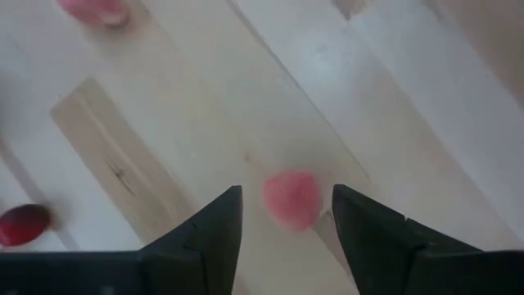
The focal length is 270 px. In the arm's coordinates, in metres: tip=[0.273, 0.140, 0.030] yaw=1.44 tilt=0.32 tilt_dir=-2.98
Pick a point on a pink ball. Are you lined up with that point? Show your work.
Pink ball: pixel (291, 196)
Spot straight below the gripper: (288, 181)
Offset right in the picture ≈ 0.001 m
Offset up in the picture ≈ -0.007 m
Picture right, in the arm's axes = (cos(yaw), sin(yaw)) = (cos(1.44), sin(1.44)) = (0.130, 0.991)
Picture up, in the arm's axes = (-sin(yaw), cos(yaw)) = (-0.991, 0.130)
Move = offset right · picture right + offset up · picture up = 0.001 · (0.130, 0.991) + (-0.007) · (-0.991, 0.130) = (0.007, 0.000) m
Target = tip + move = (0.273, 0.140) + (0.007, 0.000) = (0.280, 0.140) m
Distance to move = √(0.007² + 0.000²) = 0.007 m
Lined up (within 0.02 m)? 0.007 < 0.02, so yes
